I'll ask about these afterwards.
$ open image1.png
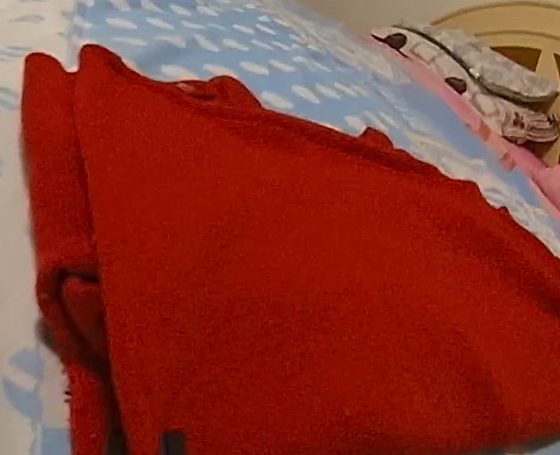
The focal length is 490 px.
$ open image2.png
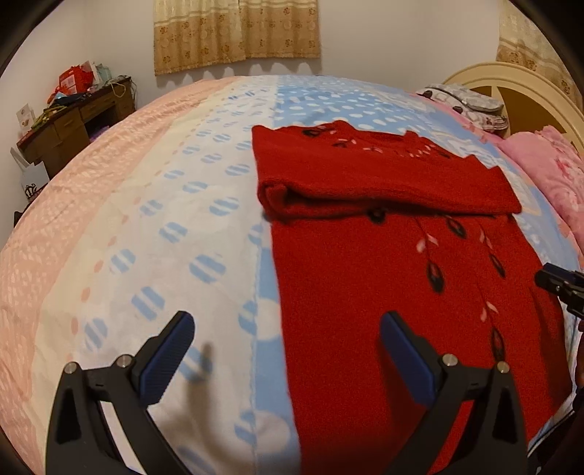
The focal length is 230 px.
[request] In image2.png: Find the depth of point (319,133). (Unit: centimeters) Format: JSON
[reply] {"answer_cm": 31.0}
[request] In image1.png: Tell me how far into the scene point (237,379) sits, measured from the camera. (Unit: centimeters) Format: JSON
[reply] {"answer_cm": 13.7}
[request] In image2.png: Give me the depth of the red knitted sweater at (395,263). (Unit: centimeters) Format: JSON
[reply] {"answer_cm": 15.3}
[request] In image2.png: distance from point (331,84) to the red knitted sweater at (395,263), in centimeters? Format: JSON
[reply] {"answer_cm": 93.5}
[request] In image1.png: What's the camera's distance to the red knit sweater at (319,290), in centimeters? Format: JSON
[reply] {"answer_cm": 18.2}
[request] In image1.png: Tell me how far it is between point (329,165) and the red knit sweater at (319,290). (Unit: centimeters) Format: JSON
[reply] {"answer_cm": 14.8}
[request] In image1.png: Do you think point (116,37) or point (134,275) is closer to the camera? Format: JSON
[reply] {"answer": "point (134,275)"}
